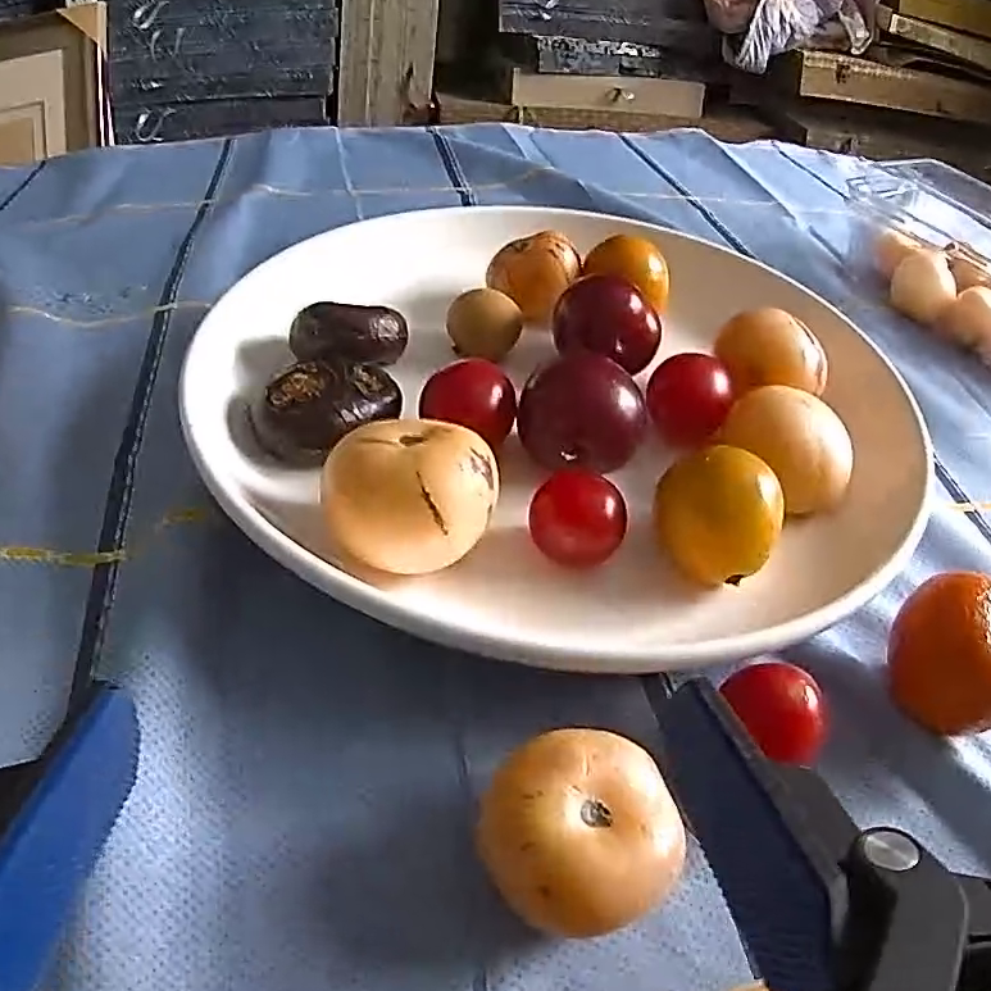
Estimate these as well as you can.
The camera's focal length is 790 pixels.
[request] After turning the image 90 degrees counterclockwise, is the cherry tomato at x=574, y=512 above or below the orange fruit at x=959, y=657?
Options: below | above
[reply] below
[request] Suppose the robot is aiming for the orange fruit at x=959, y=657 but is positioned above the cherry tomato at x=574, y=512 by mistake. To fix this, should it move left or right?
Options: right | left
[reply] right
